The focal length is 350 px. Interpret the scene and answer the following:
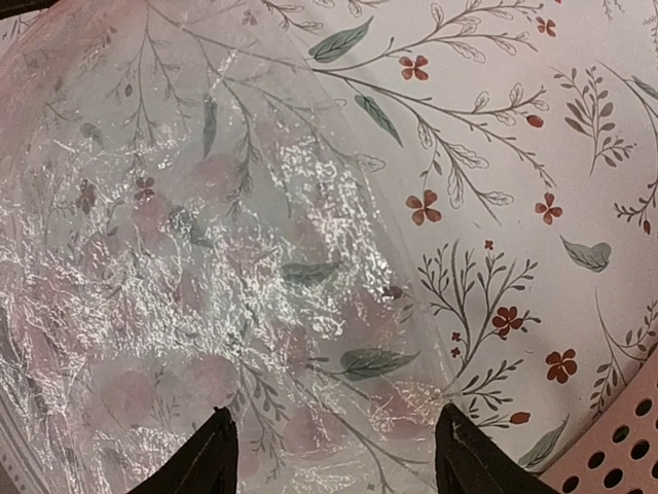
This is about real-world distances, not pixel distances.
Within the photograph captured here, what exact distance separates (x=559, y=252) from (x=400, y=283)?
70 mm

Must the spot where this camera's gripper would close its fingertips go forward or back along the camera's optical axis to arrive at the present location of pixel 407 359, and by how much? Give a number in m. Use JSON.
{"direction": "forward", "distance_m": 0.042}

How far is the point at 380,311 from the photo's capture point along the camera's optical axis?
0.452ft

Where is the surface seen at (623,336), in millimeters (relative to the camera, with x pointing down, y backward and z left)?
(42, -119, -135)

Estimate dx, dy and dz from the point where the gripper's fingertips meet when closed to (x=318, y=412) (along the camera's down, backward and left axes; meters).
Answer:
(0.020, -0.048, 0.007)

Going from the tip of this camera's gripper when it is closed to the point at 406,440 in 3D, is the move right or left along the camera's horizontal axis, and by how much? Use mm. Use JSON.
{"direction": "right", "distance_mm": 32}

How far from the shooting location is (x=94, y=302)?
0.533 ft

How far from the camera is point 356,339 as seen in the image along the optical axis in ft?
0.457

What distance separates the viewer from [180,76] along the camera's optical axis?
156 millimetres

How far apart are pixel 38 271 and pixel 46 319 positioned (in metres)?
0.032

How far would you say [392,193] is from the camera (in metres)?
0.138

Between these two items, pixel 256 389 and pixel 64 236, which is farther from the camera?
pixel 64 236

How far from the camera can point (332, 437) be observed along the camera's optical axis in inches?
5.51

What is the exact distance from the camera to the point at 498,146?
0.131 m

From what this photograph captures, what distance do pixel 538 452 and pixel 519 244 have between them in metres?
0.099

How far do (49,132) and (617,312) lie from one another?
33.9 centimetres

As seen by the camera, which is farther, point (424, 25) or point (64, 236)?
point (64, 236)

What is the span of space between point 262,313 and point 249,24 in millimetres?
141

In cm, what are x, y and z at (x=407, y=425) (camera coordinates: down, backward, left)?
(7.7, -13.5, -3.3)

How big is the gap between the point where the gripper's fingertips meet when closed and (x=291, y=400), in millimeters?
56

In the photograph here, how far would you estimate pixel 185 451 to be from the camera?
6.8cm

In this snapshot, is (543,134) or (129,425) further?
(129,425)

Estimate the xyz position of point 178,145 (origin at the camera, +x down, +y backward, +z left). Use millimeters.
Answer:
(-48, -155, 74)

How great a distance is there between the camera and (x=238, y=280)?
148mm

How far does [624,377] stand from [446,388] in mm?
93
